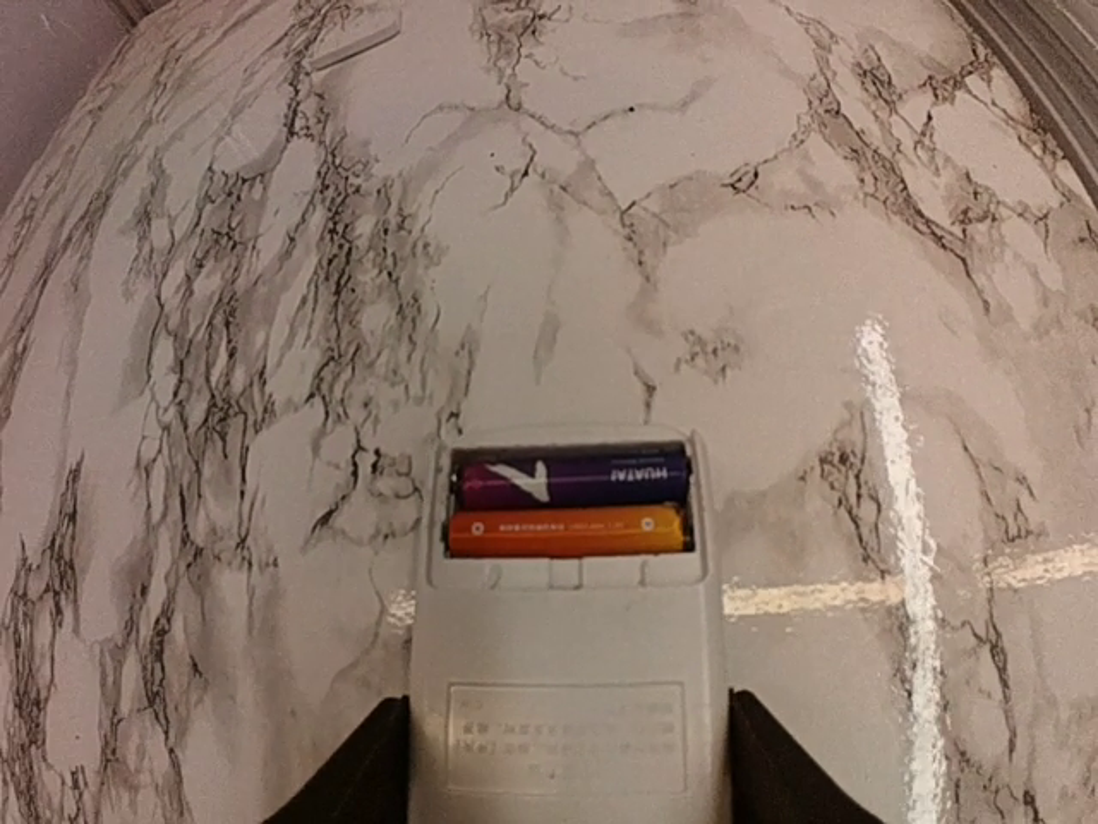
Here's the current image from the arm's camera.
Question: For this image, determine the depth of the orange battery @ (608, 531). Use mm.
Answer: 101 millimetres.

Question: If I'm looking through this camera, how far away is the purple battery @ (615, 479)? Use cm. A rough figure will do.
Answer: 11 centimetres.

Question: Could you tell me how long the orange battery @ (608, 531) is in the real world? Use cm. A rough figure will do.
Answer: 4 centimetres.

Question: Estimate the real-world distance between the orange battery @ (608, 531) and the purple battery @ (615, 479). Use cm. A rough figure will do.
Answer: 1 centimetre.

